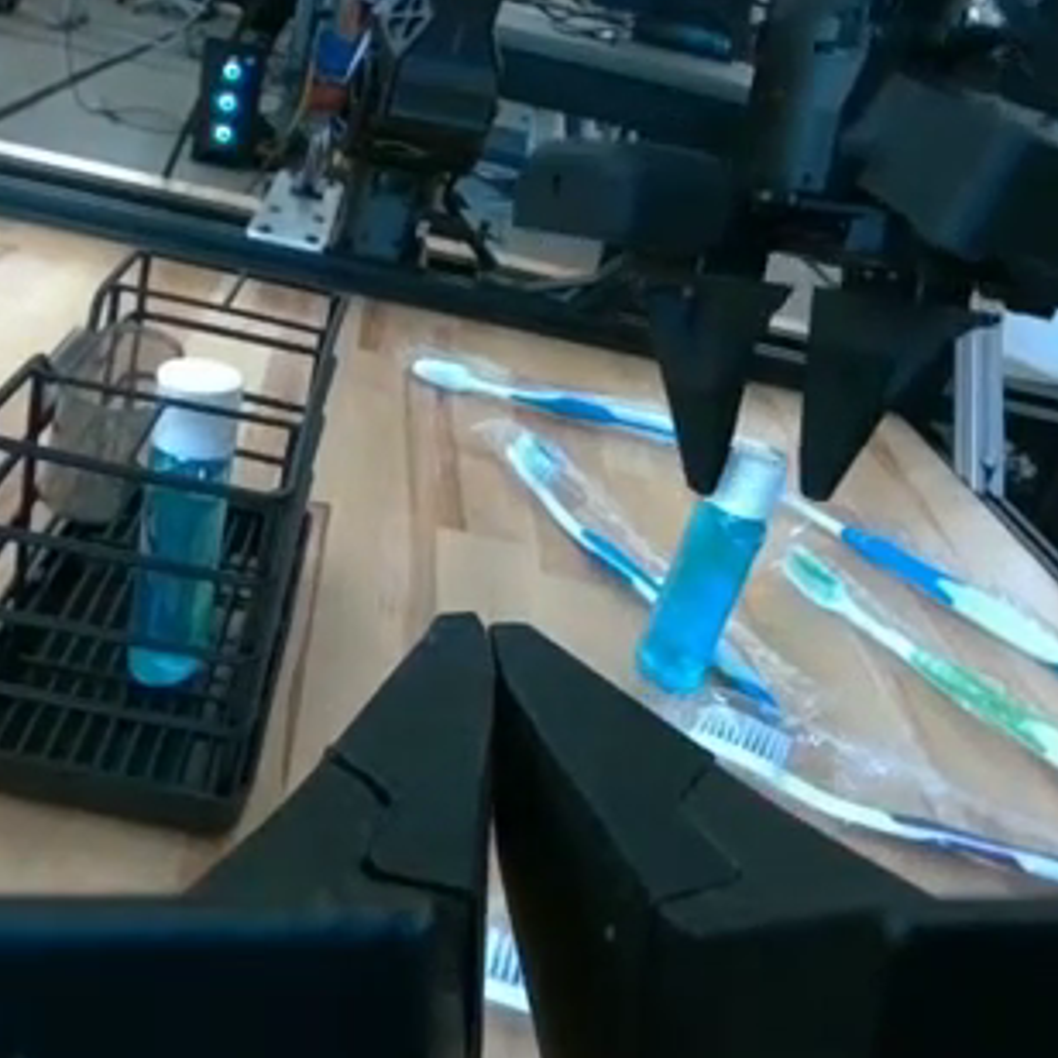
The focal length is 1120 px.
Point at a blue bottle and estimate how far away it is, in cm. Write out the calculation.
Position in the image: (674, 654)
Edges: (663, 685), (758, 449)
Size in pixels = √((758 − 663)² + (685 − 449)²) = 254 px
True size ≈ 9.0 cm
Depth = focal length × true size / size in pixels = 1120 × 9.0 / 254 = 39.7 cm
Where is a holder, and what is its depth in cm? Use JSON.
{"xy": [73, 736], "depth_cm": 29.0}
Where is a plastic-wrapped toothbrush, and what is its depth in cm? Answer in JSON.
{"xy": [462, 376], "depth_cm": 60.7}
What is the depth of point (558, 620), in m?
0.42
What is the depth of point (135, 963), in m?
0.04
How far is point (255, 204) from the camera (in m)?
0.79
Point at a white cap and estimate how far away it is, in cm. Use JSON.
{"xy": [204, 379], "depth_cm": 28.8}
